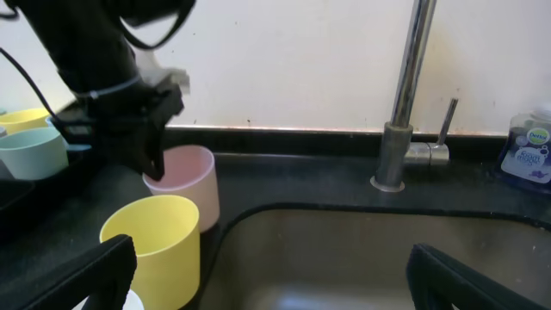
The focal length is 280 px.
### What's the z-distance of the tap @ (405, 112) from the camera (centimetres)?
36.3 cm

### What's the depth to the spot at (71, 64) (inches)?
7.8 in

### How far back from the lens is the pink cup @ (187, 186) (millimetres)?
283 mm

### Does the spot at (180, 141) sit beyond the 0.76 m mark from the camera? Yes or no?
no

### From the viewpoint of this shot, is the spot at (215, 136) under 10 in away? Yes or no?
no

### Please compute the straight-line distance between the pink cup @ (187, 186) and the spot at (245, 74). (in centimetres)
24.2 cm

